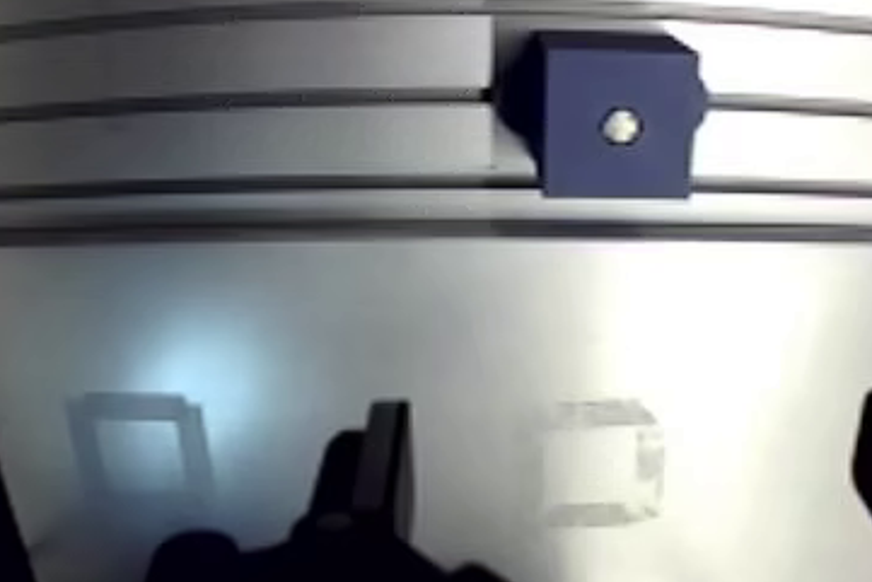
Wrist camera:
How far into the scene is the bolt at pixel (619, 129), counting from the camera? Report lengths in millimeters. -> 441 millimeters
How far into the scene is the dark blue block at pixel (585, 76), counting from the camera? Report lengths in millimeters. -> 429 millimeters
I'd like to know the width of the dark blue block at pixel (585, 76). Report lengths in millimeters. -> 80 millimeters
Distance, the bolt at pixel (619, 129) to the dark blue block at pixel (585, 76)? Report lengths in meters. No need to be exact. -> 0.03 meters
